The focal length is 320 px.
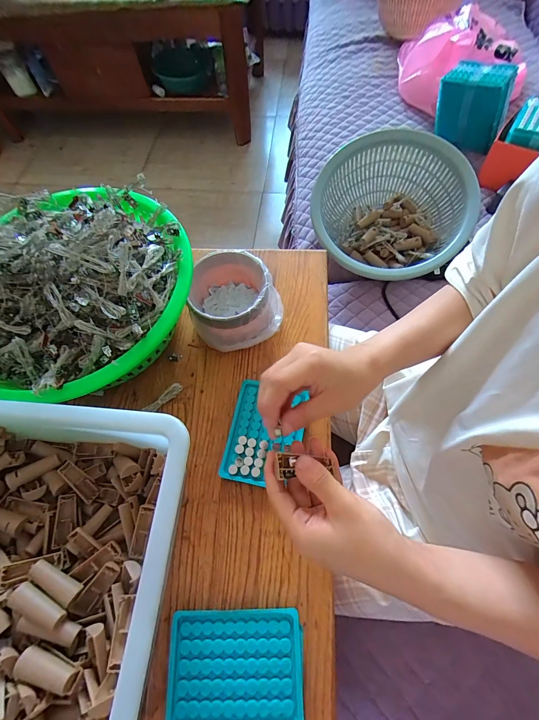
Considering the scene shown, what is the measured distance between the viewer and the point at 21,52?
1.542 metres

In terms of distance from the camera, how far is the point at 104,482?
36.1cm

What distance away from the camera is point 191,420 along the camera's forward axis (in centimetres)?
43.8

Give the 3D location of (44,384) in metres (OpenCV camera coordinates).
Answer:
(-0.238, 0.026, 0.333)

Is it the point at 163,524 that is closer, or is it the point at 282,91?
the point at 163,524

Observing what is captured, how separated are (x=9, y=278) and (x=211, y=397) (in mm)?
281

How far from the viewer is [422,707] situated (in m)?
0.367

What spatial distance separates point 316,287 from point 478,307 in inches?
9.57

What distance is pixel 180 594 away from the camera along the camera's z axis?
0.354 meters

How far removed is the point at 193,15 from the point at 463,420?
62.97 inches

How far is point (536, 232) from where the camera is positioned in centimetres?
24.8

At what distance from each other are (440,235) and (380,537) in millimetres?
584

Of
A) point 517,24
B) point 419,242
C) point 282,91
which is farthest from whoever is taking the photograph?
point 282,91

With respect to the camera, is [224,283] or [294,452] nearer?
[294,452]

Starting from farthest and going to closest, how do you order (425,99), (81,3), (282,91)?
(282,91), (81,3), (425,99)

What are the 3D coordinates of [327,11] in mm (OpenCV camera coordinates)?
(197, -1176, 1067)

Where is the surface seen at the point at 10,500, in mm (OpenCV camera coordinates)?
(-278, 150, 338)

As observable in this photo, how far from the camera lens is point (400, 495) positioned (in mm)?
398

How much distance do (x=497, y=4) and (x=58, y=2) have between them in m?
1.495

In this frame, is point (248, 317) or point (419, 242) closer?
point (248, 317)

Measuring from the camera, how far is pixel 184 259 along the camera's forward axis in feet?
1.318

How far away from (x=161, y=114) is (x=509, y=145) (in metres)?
1.406

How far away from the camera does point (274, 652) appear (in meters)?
0.320
